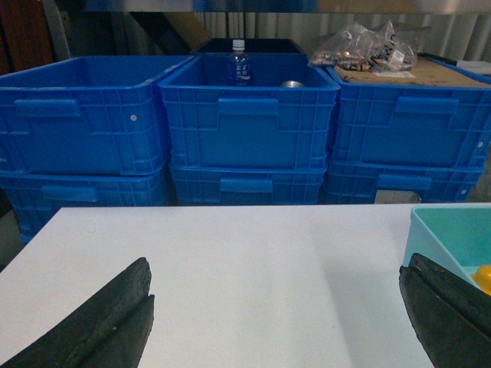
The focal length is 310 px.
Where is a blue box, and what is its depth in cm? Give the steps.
Position in the image: (225, 187)
Edges: (175, 185), (319, 187)
Apparent span = sqrt((319 - 175)^2 + (187 - 185)^2) = 144 px
Real span ≈ 29.1 cm
Depth = focal length * real span / apparent span = 310 * 29.1 / 144 = 62.6 cm
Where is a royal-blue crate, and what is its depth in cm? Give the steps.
Position in the image: (265, 126)
Edges: (167, 111), (330, 112)
Apparent span = sqrt((330 - 167)^2 + (112 - 111)^2) = 163 px
Real span ≈ 29.0 cm
Depth = focal length * real span / apparent span = 310 * 29.0 / 163 = 55.2 cm
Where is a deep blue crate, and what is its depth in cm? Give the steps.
Position in the image: (386, 124)
Edges: (403, 164), (411, 86)
Apparent span = sqrt((411 - 403)^2 + (164 - 86)^2) = 78 px
Real span ≈ 15.5 cm
Depth = focal length * real span / apparent span = 310 * 15.5 / 78 = 61.6 cm
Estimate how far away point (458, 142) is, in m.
0.603
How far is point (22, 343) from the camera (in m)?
0.351
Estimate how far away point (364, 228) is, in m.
0.532
